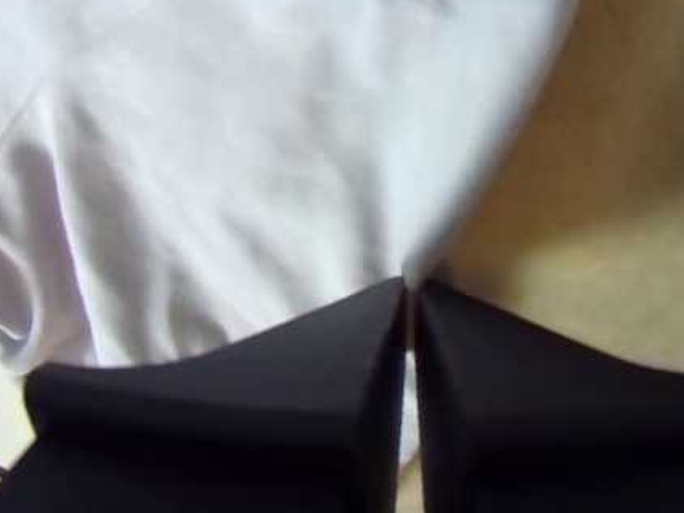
1. Is it more than 0.25 metres from the camera to the shirt located at (205, 102)? Answer yes or no.
no
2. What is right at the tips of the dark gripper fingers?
The edge of a white cloth is at the tips of the gripper fingers.
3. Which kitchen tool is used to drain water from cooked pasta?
A colander
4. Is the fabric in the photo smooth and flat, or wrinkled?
The fabric is wrinkled, with several folds.
5. For this image, is the camera closer to the point at (444, 333) or not, when compared with the point at (49, 25)? Answer yes or no.
yes
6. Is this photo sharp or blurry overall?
Blurry and soft
7. Of the point at (26, 354) and the point at (128, 131), which sits deeper in the scene?
point at (26, 354)
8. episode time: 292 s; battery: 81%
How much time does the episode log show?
292 seconds
